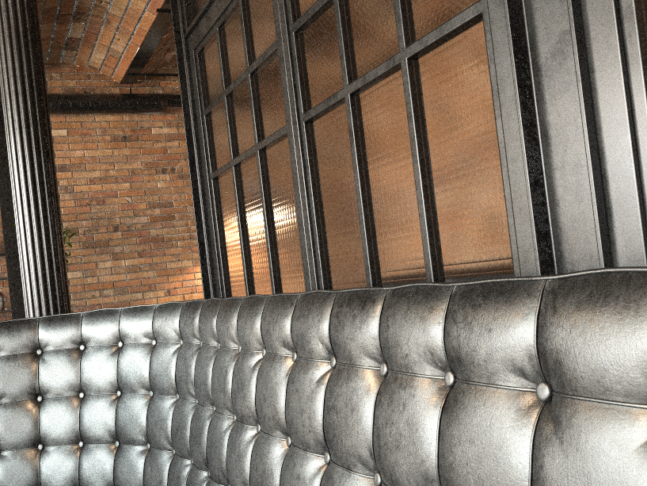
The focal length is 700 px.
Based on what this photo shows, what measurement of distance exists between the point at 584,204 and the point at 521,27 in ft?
1.24

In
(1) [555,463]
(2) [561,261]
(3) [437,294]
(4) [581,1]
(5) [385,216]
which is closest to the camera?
(1) [555,463]

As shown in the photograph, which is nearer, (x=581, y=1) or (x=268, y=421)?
(x=581, y=1)

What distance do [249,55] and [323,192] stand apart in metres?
0.79

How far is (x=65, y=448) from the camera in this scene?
249cm

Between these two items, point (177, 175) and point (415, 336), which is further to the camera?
point (177, 175)

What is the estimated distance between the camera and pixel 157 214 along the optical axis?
24.3 feet

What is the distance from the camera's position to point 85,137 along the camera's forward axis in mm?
7176

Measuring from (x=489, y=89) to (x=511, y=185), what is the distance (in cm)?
23

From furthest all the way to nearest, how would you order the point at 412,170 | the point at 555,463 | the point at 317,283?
1. the point at 317,283
2. the point at 412,170
3. the point at 555,463

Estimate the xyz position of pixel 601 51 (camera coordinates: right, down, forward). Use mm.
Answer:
(476, -328, 1231)

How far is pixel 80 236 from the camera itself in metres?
7.06

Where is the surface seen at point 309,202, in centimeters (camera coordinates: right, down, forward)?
(-5, -14, 236)

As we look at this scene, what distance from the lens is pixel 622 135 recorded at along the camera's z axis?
1206 millimetres

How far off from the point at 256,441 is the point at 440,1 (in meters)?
1.10

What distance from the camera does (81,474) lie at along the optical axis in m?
2.45

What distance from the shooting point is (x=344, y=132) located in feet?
7.01

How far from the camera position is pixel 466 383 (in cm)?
91

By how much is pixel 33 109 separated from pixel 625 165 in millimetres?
2737

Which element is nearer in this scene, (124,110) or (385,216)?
(385,216)

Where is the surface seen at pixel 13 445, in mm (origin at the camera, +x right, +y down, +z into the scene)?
(-1135, 738, 2512)

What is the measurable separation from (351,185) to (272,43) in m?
0.76

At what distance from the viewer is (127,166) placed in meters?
7.33
